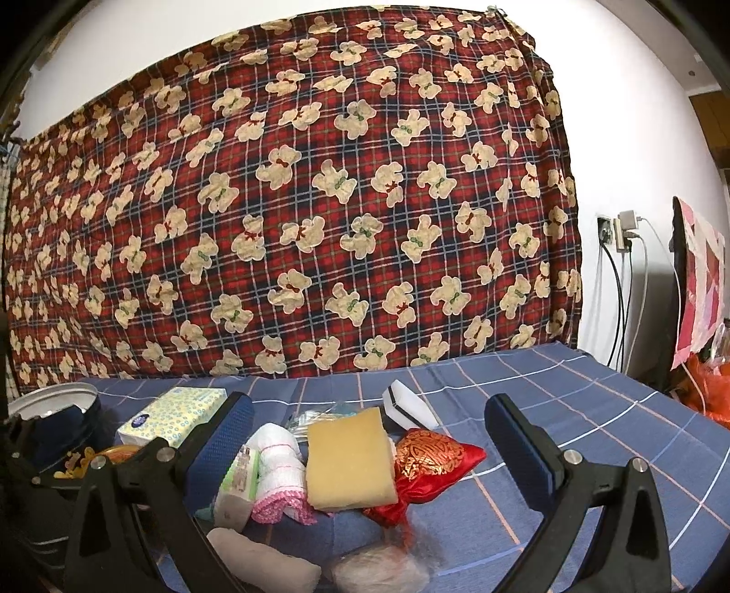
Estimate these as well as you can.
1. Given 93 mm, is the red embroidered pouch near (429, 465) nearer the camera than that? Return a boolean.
False
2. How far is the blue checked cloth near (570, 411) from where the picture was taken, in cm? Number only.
28.3
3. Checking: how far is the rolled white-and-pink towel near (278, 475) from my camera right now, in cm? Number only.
17.7
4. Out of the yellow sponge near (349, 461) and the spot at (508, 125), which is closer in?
yellow sponge near (349, 461)
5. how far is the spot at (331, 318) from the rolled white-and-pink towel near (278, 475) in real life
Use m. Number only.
0.324
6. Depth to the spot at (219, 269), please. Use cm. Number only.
41.9
